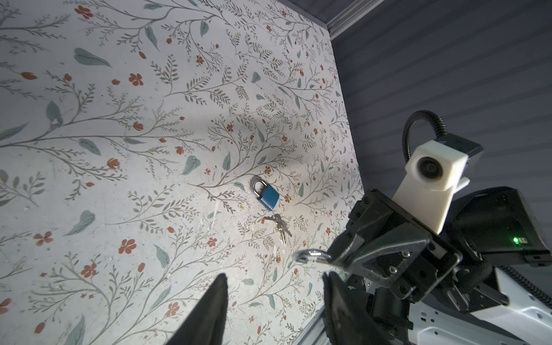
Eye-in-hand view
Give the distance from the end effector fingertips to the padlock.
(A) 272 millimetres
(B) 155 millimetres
A
